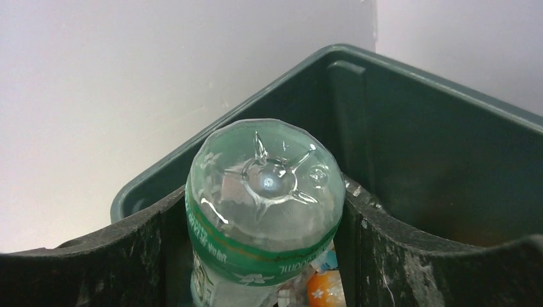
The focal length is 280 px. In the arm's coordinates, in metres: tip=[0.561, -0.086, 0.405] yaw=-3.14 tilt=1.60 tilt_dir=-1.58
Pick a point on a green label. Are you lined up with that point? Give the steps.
Green label: at (253, 267)
Where the gripper would land, going straight down: (260, 189)
Error right in the picture: about 0.007 m, after correcting for the viewing angle (in raw pixels, the point is left of the landing spot)
Error up in the picture: about -0.050 m
Picture right, in the arm's axes = (cos(yaw), sin(yaw)) = (cos(-3.14), sin(-3.14)) = (-1.000, -0.002)
Picture up, in the arm's axes = (-sin(yaw), cos(yaw)) = (0.002, -1.000)
Move = error right * picture right + error up * picture up = 0.007 * (-1.000, -0.002) + (-0.050) * (0.002, -1.000) = (-0.007, 0.050) m
Goal = tip + move = (0.561, -0.086) + (-0.007, 0.050) = (0.554, -0.036) m
Length of the move = sqrt((-0.007)^2 + 0.050^2) = 0.050 m
Lined up (within 0.02 m)? 0.050 >= 0.02, so no
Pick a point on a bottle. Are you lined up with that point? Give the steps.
Bottle: at (264, 188)
Where the gripper would land, going straight down: (260, 189)
Error right in the picture: about 0.014 m
Error up in the picture: about -0.024 m
Picture right, in the arm's axes = (cos(yaw), sin(yaw)) = (cos(-3.14), sin(-3.14)) = (-1.000, -0.002)
Picture up, in the arm's axes = (-sin(yaw), cos(yaw)) = (0.002, -1.000)
Move = error right * picture right + error up * picture up = 0.014 * (-1.000, -0.002) + (-0.024) * (0.002, -1.000) = (-0.014, 0.024) m
Goal = tip + move = (0.561, -0.086) + (-0.014, 0.024) = (0.547, -0.062) m
Length of the move = sqrt((-0.014)^2 + 0.024^2) = 0.028 m
Lined up (within 0.02 m)? 0.028 >= 0.02, so no
